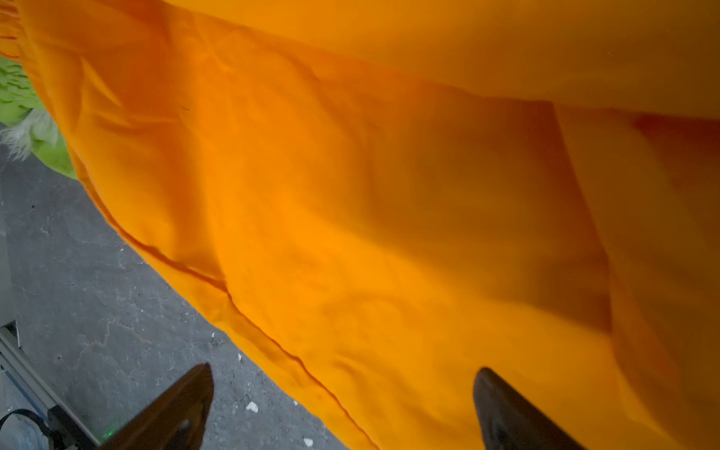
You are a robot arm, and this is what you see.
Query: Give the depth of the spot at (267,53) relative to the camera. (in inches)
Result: 5.8
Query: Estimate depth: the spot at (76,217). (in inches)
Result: 10.8
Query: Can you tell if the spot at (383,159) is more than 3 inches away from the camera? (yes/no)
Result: Yes.
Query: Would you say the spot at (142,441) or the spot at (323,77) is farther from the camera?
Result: spot at (323,77)
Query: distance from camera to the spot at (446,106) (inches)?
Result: 5.0
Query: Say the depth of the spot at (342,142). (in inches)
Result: 5.6
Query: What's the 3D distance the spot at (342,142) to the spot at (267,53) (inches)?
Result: 2.5
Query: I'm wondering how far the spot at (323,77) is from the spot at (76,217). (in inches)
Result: 12.9
